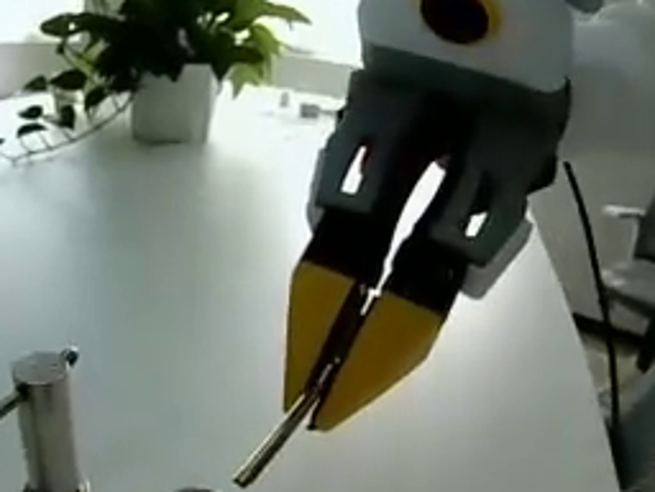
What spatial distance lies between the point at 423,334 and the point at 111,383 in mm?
172

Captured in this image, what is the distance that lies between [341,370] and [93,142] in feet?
2.381

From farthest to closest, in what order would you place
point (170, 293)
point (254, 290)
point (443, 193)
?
point (254, 290) > point (170, 293) > point (443, 193)

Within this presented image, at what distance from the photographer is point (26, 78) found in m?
2.903

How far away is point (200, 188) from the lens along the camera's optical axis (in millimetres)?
601

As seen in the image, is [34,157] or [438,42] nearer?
[438,42]

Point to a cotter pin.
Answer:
(267,447)

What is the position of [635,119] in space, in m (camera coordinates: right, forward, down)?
(0.148, 0.222, -0.061)

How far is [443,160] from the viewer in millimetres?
204

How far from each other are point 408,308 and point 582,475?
17.6 centimetres

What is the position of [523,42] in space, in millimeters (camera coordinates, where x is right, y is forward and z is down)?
(65, 158, -64)

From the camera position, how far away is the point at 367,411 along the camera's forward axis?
0.903 ft

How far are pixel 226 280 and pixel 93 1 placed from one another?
0.638 meters

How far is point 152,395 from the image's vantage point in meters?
0.251

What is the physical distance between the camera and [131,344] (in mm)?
289

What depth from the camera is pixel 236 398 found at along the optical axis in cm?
26.3

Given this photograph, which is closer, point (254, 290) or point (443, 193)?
point (443, 193)

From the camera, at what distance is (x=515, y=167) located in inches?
7.22
